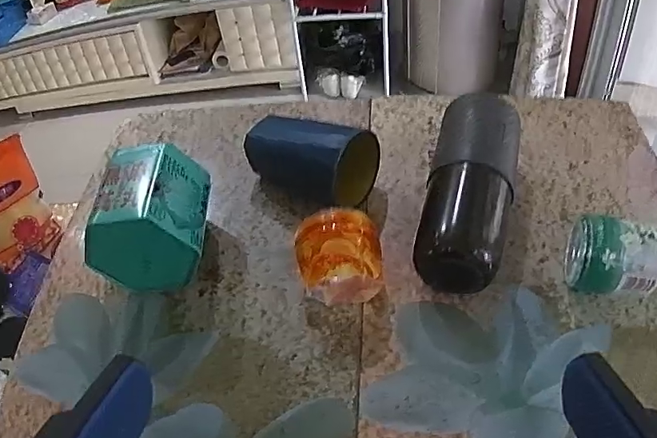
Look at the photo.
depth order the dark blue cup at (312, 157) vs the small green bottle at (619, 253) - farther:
The dark blue cup
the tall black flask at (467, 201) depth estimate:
36.9 cm
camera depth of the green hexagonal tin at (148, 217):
34.1 cm
